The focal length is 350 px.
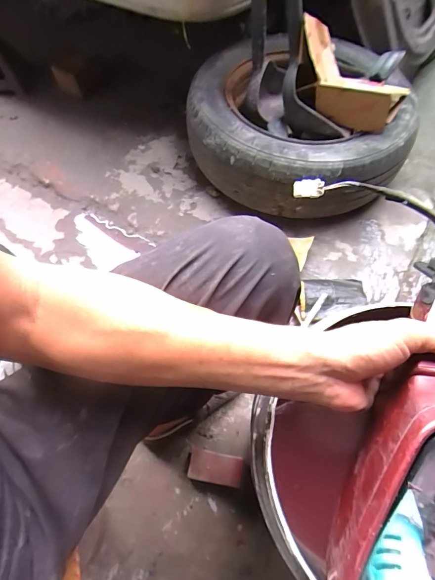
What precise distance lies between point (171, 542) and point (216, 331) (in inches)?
20.37

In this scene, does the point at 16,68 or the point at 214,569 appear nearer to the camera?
the point at 214,569

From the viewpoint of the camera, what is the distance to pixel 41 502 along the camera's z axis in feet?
1.08

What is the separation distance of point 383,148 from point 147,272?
683 mm

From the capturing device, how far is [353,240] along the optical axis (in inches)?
34.34

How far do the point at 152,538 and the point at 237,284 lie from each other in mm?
539

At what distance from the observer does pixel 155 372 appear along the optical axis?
279 millimetres

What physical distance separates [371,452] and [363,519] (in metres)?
0.05

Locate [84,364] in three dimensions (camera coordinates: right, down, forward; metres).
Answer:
(-0.106, 0.059, 0.275)

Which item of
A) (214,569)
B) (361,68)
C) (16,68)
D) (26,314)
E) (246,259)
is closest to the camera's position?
(26,314)

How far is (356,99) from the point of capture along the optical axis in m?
0.82

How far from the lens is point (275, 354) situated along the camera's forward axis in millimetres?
272

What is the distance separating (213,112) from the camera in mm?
812

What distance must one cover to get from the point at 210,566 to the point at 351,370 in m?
0.52

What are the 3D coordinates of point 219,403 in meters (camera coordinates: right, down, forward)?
(0.003, 0.221, 0.672)

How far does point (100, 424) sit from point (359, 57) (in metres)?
1.13

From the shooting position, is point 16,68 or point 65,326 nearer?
point 65,326

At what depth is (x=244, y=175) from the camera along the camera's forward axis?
81.0cm

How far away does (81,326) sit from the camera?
0.27 meters

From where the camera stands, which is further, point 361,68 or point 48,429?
point 361,68

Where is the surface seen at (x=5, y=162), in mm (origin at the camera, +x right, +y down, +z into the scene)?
(-623, -374, 1019)

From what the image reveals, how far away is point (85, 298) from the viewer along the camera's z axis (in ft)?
0.90

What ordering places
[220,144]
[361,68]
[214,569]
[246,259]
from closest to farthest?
1. [246,259]
2. [214,569]
3. [220,144]
4. [361,68]
